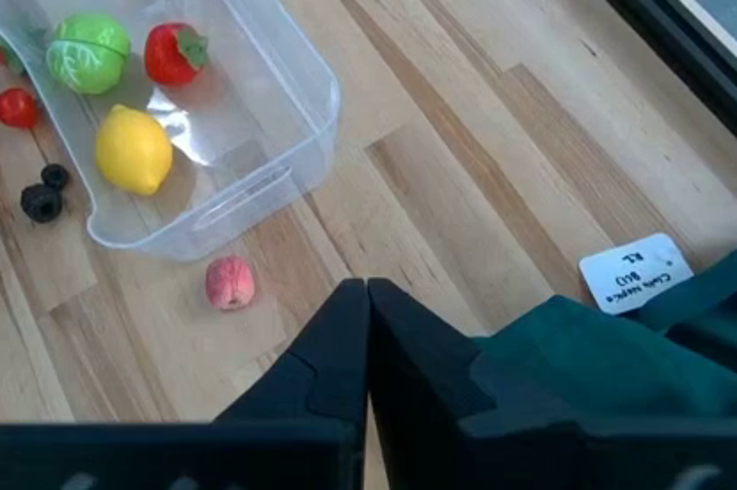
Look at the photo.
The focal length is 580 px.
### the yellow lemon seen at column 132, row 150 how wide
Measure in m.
Approximately 0.048 m.

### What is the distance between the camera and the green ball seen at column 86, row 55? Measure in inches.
The green ball seen at column 86, row 55 sits about 14.3 in away.

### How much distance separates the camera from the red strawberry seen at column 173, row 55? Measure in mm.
It's about 371 mm away.

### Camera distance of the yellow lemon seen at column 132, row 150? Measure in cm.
Depth: 33.9 cm.

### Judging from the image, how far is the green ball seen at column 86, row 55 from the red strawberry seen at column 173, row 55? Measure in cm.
It's about 5.4 cm.

